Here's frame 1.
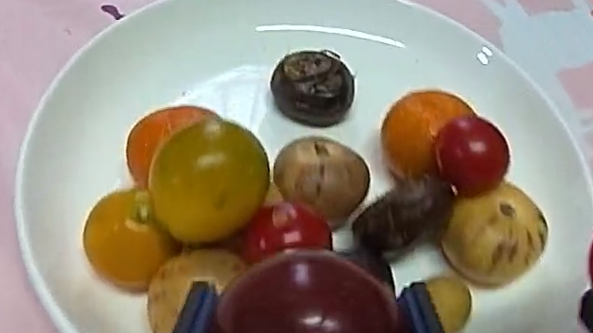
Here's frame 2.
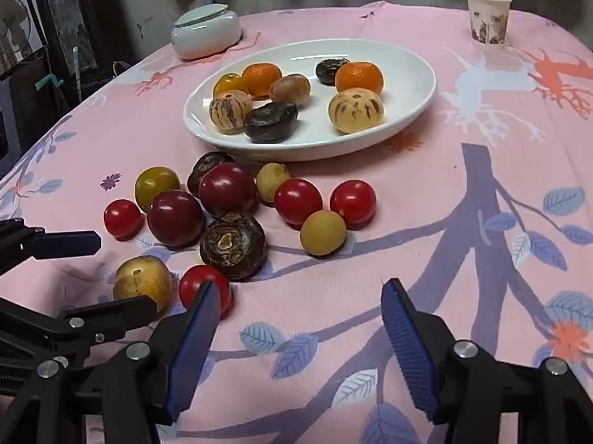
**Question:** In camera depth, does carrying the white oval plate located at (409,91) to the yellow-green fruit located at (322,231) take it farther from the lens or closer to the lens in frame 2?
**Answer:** closer

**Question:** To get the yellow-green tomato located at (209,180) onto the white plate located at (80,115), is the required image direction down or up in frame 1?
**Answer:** up

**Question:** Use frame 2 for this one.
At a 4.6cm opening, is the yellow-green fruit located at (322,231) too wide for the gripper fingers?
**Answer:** no

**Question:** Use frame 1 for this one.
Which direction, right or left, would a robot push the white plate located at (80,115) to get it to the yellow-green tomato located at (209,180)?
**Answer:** right

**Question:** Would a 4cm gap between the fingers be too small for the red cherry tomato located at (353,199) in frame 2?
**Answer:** no

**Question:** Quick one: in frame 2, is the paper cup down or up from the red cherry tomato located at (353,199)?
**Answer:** up

